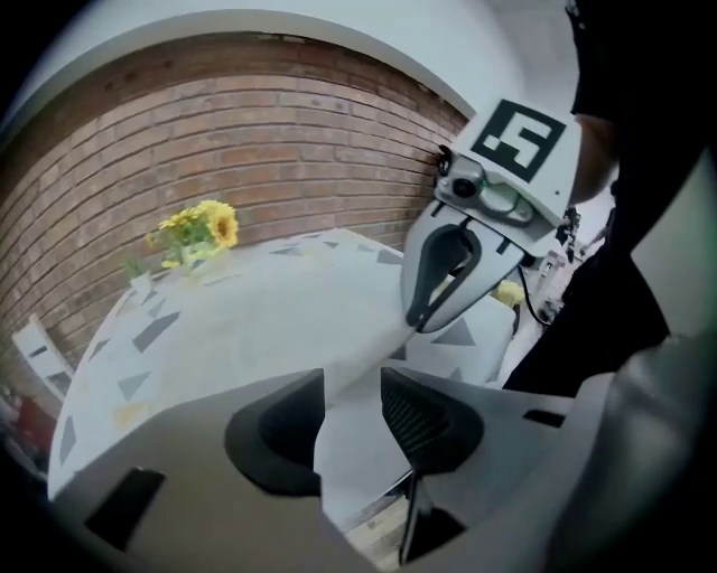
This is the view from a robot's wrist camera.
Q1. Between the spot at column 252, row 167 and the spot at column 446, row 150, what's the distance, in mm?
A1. 840 mm

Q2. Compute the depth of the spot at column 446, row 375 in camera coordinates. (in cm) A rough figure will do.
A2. 15 cm

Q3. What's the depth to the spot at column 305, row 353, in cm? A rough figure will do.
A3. 18 cm

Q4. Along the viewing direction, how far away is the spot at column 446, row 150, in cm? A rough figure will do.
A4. 63 cm

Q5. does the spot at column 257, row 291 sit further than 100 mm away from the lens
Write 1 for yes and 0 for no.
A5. 1

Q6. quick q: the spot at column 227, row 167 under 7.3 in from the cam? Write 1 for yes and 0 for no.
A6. 0

